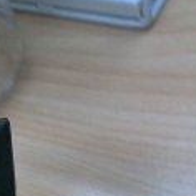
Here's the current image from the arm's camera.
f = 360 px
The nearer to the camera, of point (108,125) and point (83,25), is point (108,125).
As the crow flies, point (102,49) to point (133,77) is 2.6 centimetres.
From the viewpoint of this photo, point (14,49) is 16.6 centimetres away.
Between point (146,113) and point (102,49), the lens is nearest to point (146,113).
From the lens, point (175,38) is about 17.9 centimetres away.
